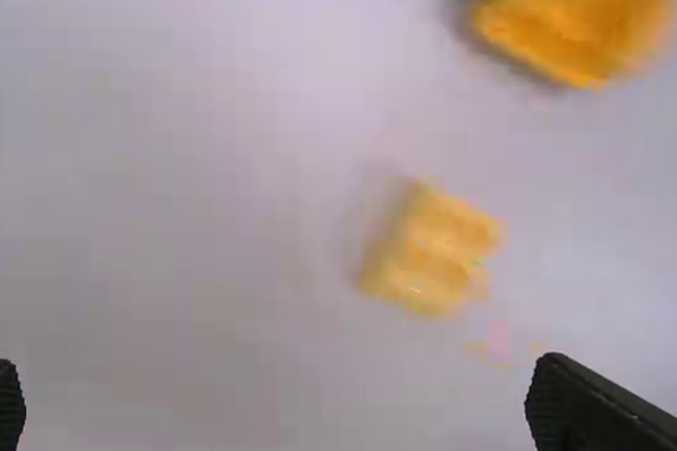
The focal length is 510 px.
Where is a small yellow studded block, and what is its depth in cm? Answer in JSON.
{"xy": [424, 261], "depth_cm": 18.6}
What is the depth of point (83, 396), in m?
0.197
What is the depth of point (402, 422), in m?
0.219
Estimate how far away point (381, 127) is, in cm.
19.2
